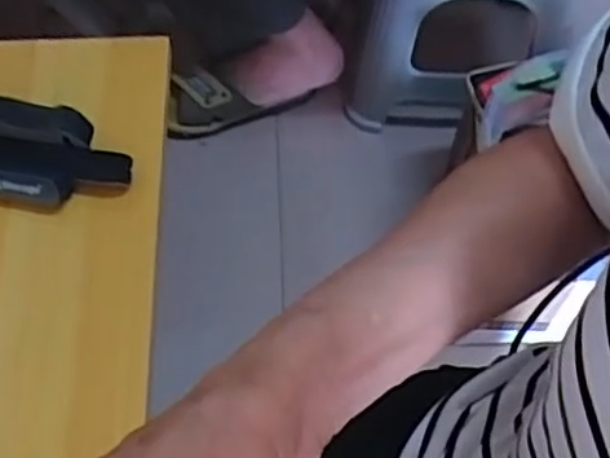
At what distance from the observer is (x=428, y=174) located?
120.0cm

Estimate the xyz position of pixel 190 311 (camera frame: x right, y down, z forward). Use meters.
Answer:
(-0.181, 0.130, 1.200)

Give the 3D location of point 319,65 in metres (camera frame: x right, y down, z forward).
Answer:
(0.021, -0.235, 1.135)

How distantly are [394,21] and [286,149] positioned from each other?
0.862ft

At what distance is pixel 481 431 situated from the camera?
0.400 metres

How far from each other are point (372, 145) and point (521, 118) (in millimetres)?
308

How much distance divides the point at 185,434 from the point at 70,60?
0.382m

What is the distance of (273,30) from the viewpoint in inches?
42.20

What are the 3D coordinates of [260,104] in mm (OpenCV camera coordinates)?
(-65, -180, 1132)

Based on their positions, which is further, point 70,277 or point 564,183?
point 70,277

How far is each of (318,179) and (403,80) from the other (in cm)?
21.0

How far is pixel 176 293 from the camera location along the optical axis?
46.70 inches

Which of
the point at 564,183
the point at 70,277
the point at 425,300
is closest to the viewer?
the point at 425,300

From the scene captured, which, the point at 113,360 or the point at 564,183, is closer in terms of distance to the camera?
the point at 564,183

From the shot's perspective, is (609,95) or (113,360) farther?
(113,360)

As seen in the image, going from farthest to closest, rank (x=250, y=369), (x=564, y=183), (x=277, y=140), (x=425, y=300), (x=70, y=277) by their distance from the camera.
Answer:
(x=277, y=140)
(x=70, y=277)
(x=564, y=183)
(x=425, y=300)
(x=250, y=369)

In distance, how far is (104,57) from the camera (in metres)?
0.544

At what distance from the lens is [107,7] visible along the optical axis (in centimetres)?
109.3

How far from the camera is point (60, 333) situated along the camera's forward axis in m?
0.503

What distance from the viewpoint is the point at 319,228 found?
1.228m

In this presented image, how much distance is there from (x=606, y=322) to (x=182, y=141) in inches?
36.81

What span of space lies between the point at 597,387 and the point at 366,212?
982 mm

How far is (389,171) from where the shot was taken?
3.925 ft
